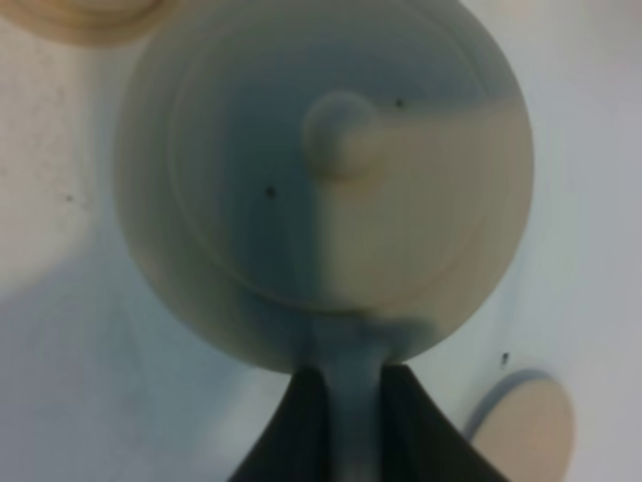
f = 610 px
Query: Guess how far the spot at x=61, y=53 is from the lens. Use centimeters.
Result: 18.5
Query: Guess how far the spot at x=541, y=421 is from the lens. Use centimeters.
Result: 35.3
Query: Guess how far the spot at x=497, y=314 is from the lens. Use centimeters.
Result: 32.3
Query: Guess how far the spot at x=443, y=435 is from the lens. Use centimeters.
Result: 8.9
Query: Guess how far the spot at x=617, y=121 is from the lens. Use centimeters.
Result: 35.2
